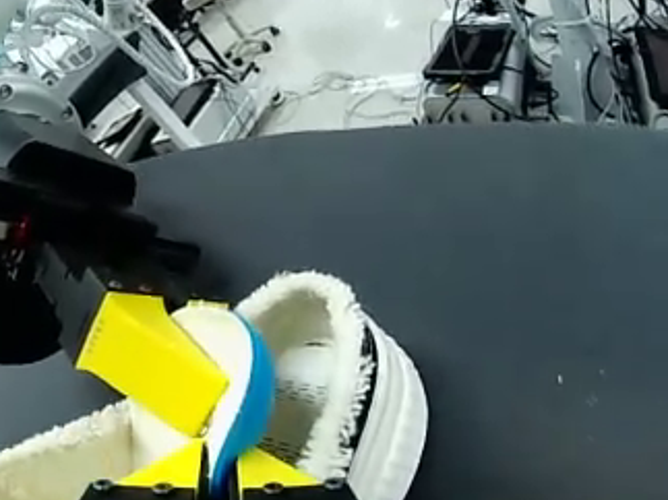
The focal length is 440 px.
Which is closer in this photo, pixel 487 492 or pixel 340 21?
pixel 487 492

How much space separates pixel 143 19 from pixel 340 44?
3.378 ft

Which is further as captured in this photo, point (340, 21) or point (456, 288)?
point (340, 21)

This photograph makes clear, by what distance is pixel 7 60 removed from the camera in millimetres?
213

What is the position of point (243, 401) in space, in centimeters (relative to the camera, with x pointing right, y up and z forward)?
(-2.1, -3.6, 9.9)

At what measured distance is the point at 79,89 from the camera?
3.350 feet

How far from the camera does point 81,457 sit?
9.4 cm

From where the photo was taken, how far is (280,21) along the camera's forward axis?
2.832m

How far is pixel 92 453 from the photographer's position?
9.7cm

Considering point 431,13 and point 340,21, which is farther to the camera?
point 340,21

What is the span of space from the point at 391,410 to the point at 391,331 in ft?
0.203

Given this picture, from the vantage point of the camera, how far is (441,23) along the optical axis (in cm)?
113.5

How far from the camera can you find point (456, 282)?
17.2cm

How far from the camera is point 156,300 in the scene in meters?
0.118

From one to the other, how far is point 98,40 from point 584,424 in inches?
79.82

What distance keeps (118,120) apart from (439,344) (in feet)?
7.389

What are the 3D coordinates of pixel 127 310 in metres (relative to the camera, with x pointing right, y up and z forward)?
(-0.054, -0.016, 0.105)
